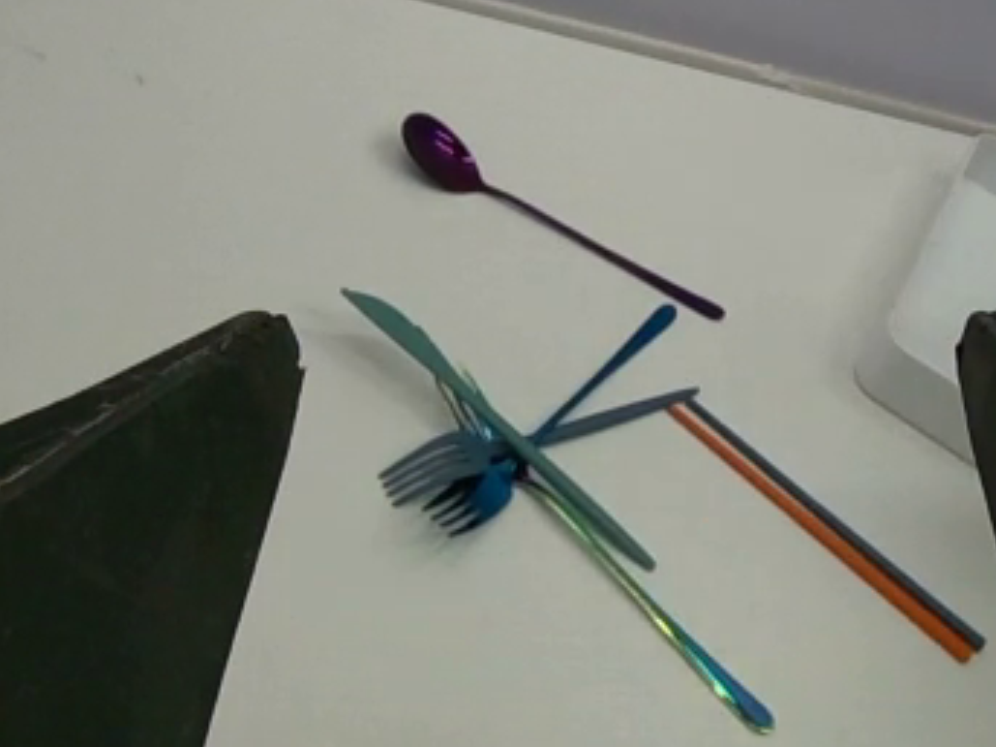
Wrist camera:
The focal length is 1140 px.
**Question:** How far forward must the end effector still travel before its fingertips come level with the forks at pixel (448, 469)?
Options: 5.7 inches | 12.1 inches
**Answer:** 5.7 inches

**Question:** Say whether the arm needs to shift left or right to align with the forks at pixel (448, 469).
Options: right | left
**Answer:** left

